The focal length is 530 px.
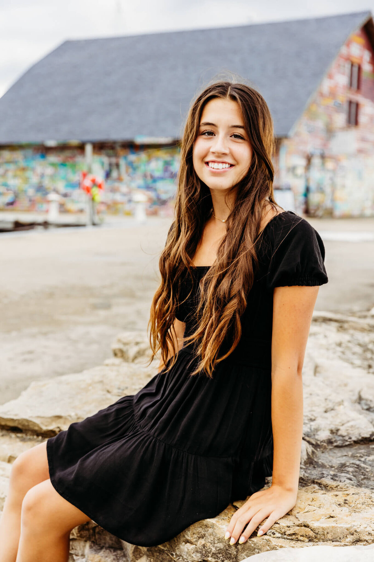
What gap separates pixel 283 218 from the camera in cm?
154

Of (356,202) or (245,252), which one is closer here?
(245,252)

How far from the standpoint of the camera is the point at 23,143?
707 inches

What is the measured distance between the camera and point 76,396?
2.50 metres

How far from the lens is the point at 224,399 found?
5.01ft

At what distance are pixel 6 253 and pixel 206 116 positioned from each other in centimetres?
701

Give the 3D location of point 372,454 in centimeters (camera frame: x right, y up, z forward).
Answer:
(68, -63, 194)

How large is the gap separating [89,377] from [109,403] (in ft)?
1.14

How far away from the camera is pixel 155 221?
14617mm

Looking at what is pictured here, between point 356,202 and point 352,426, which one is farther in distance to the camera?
point 356,202

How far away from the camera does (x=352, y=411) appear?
7.36ft

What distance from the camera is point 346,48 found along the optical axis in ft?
56.6

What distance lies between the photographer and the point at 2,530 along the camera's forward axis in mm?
1603

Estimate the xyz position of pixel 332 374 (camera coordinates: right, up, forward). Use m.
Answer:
(0.74, -0.47, 2.71)

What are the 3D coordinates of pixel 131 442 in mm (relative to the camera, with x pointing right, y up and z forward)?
(-160, -462, 1533)

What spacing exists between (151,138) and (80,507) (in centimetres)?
1537

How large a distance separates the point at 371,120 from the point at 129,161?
8.61 metres

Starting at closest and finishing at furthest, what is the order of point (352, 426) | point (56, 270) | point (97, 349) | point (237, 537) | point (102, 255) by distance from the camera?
1. point (237, 537)
2. point (352, 426)
3. point (97, 349)
4. point (56, 270)
5. point (102, 255)

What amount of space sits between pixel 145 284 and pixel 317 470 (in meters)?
4.28

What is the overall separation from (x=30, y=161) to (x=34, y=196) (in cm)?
121

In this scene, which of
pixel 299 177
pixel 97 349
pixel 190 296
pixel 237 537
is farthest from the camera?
pixel 299 177

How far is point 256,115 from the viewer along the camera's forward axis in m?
1.60

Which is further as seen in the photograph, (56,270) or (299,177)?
(299,177)
